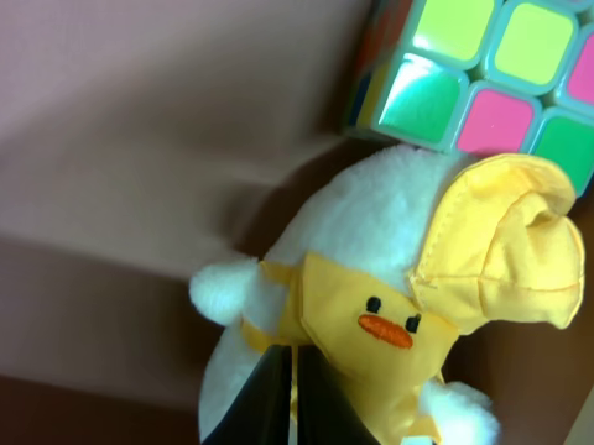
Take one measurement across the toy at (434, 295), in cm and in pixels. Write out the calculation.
Actual span ≈ 10.0 cm
Edge pixels: (191, 289), (579, 299)
Span in pixels = sqrt((579 - 191)^2 + (299 - 289)^2) = 388 px
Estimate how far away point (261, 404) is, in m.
0.065
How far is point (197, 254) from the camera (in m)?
0.157
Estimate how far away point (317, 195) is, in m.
0.109
